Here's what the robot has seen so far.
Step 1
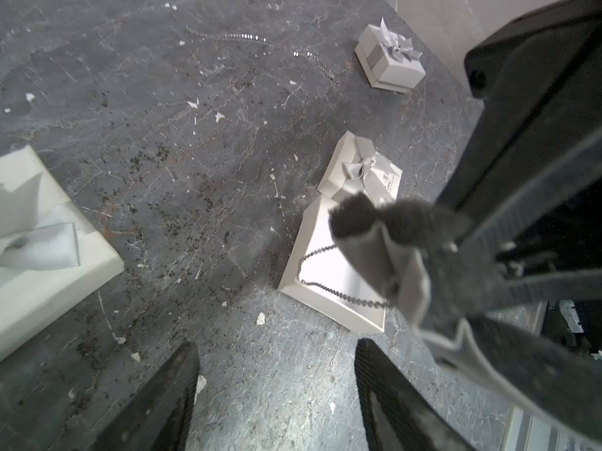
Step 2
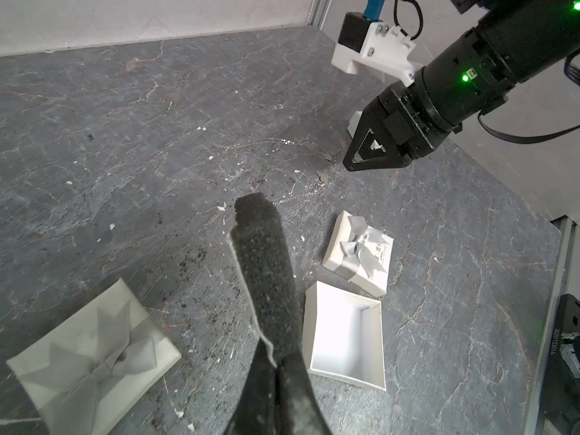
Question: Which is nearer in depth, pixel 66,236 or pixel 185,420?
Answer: Pixel 185,420.

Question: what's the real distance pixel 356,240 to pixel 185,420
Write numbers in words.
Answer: Twenty-three centimetres.

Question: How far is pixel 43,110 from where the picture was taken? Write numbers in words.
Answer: Twenty-eight centimetres.

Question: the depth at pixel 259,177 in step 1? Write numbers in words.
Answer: Twenty-two centimetres.

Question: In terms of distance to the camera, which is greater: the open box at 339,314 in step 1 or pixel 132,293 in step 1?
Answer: The open box at 339,314 in step 1.

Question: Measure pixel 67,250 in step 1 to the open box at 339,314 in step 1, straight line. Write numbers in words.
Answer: Seventeen centimetres.

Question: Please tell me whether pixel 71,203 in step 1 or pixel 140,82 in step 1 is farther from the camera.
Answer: Pixel 140,82 in step 1.

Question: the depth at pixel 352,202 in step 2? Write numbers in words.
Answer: Thirty-six centimetres.

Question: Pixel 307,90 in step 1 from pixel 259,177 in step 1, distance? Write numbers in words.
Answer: Fourteen centimetres.

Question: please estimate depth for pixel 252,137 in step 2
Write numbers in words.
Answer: Thirty-six centimetres.

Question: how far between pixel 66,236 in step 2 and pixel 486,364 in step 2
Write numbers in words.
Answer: Forty-seven centimetres.

